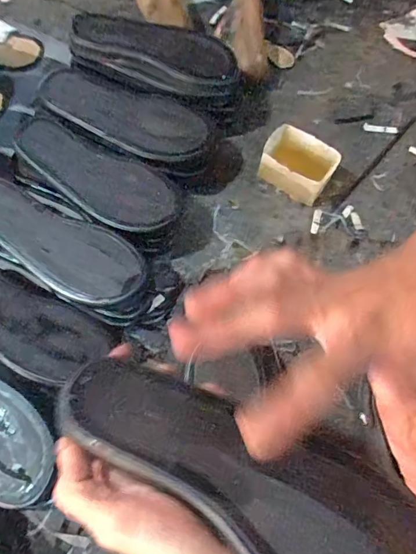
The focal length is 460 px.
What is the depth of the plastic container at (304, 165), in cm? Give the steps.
Edges: (264, 144), (327, 184)
Real size ~ 10.7 cm
Apparent size = sqrt((327 - 264)**2 + (184 - 144)**2) = 75 px
Distance from the camera = focal length * real size / apparent size = 460 * 10.7 / 75 = 65.6 cm
